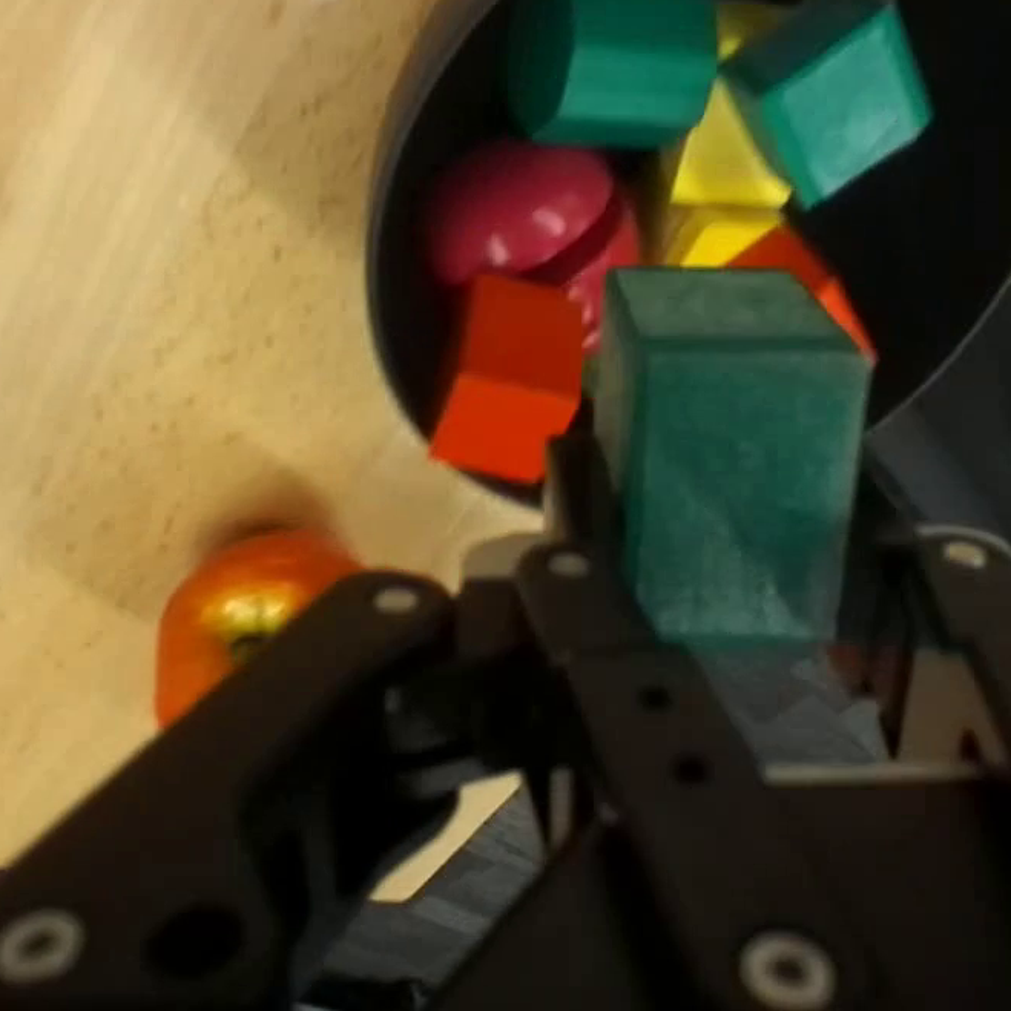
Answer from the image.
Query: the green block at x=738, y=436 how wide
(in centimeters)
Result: approximately 3.2 cm
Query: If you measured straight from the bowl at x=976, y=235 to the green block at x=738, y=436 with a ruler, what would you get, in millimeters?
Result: approximately 184 mm
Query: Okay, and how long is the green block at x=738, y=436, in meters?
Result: approximately 0.054 m
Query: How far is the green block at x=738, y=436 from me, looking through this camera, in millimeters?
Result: approximately 140 mm
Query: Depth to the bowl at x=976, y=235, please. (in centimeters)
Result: approximately 29.1 cm
